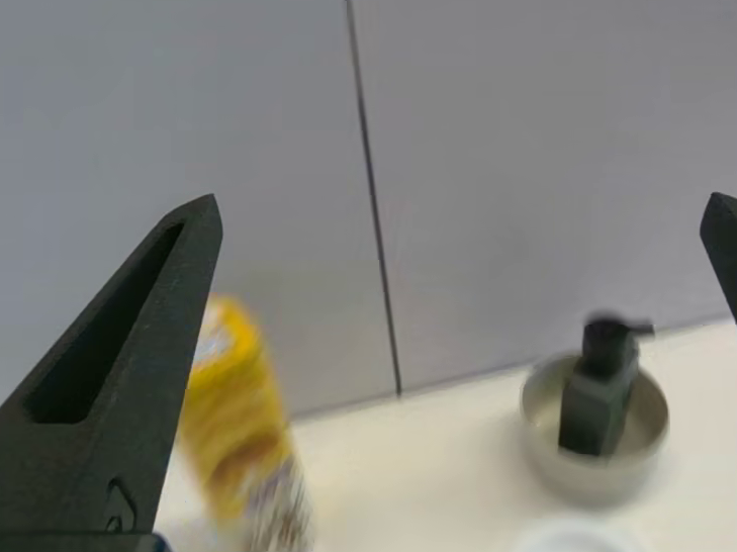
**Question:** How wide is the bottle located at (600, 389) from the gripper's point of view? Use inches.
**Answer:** 1.9 in.

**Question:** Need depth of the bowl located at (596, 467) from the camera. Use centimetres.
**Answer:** 48.4 cm.

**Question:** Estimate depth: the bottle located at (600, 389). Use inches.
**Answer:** 18.1 in.

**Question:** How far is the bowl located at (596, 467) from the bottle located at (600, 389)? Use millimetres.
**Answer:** 68 mm.

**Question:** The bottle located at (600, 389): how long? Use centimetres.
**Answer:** 11.2 cm.

